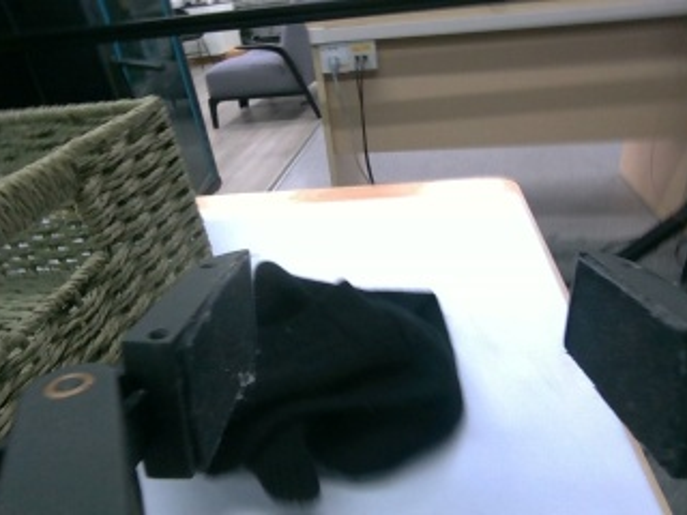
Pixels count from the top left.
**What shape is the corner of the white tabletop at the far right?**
The corner is rounded.

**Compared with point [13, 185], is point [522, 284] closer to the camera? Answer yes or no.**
no

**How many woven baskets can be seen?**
One

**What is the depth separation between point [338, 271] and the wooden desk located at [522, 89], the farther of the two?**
About 41.7 inches further away.

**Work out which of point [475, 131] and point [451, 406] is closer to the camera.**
Point [451, 406] is closer.

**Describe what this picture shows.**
A crumpled black cloth lies on a white tabletop between dark gripper jaws, with a woven basket on the left and a desk and a chair in the background.

